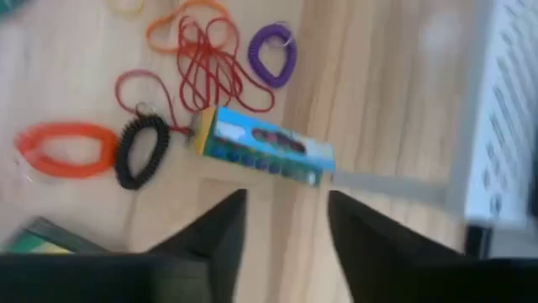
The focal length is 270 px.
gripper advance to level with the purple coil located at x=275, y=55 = 6.8 inches
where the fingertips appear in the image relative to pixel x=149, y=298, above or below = above
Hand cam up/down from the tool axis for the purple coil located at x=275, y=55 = up
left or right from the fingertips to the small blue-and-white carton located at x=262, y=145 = left
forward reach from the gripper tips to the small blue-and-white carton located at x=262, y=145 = 1.3 inches
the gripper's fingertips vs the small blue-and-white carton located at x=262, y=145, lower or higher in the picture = lower
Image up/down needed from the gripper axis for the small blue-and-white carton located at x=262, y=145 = up
